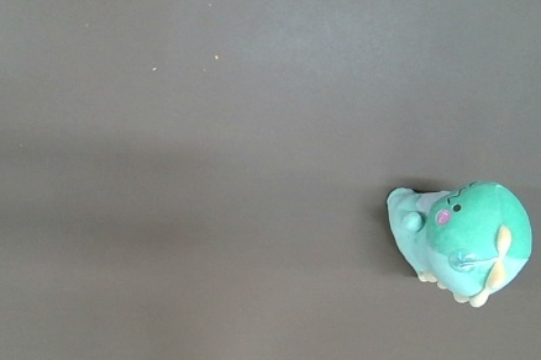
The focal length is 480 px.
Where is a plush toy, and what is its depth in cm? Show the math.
Location: (465, 238)
Edges: (457, 191), (467, 301)
Span in pixels = sqrt((467 - 457)^2 + (301 - 191)^2) = 110 px
True span ≈ 12.0 cm
Distance from the camera = focal length * true span / span in pixels = 480 * 12.0 / 110 = 52.4 cm
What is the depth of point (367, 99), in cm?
61.4
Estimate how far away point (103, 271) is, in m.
0.680
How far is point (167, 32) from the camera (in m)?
0.597
